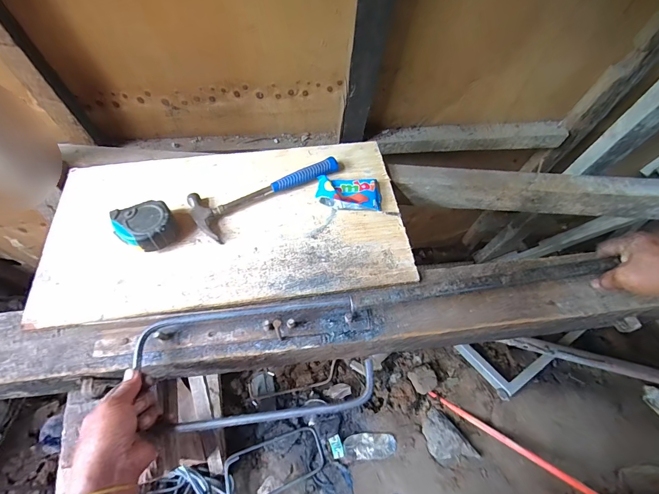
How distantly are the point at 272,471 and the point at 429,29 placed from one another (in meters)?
1.291

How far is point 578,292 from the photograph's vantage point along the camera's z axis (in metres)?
0.531

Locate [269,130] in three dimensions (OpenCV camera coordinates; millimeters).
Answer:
(-150, -289, 823)

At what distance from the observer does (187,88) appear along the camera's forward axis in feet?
2.300

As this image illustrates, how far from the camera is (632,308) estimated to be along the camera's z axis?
0.521 m

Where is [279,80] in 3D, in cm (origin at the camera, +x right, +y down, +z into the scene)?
(-10.8, -36.0, 71.5)

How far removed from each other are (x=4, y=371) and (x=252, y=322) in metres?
0.328

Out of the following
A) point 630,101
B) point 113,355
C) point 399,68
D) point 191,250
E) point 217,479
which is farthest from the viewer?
point 217,479

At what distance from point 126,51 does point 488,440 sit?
1.450 metres

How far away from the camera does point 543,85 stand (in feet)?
2.844

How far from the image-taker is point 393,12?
2.000 feet

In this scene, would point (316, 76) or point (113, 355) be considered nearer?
point (113, 355)

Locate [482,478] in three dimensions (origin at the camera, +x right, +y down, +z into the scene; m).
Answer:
(0.482, 0.728, 1.045)

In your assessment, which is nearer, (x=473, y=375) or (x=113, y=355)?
(x=113, y=355)

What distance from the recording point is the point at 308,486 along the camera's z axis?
3.437 feet

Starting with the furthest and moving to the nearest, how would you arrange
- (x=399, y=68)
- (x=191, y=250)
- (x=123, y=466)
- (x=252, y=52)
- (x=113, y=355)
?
(x=399, y=68) → (x=252, y=52) → (x=191, y=250) → (x=113, y=355) → (x=123, y=466)

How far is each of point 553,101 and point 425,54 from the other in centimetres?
45.4

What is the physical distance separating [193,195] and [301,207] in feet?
0.624

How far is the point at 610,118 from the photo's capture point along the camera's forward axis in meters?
0.881

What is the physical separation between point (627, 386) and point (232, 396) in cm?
142.1

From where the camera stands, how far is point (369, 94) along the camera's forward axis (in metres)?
0.728

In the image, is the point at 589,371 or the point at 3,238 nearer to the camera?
the point at 3,238

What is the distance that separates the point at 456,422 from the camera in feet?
3.802
